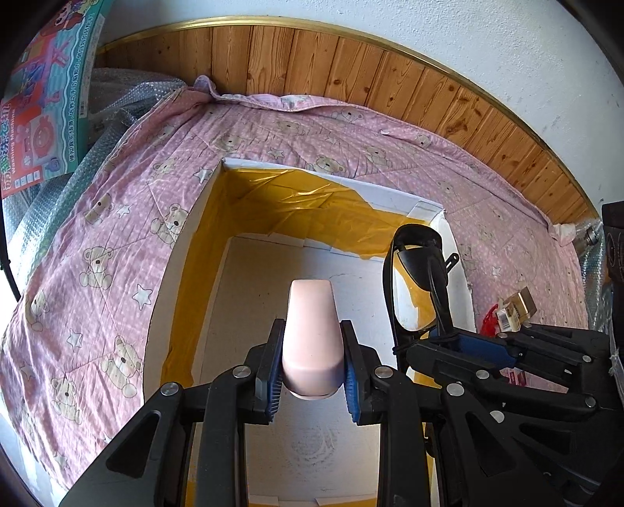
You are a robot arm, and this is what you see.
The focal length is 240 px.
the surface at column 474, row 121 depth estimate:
395mm
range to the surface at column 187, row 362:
172mm
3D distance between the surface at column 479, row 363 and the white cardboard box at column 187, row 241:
201mm
